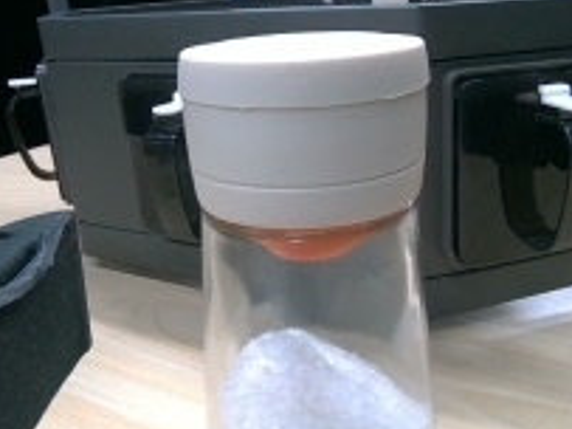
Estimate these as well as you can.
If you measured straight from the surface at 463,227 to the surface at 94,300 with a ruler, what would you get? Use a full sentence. From the surface at 463,227 to the surface at 94,300 it is 19.5 centimeters.
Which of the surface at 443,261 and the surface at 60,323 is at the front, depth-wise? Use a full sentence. In this photo, of the surface at 443,261 and the surface at 60,323, the one closer to the camera is the surface at 60,323.
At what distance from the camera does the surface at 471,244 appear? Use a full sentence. The distance between the lens and the surface at 471,244 is 24.8 centimeters.
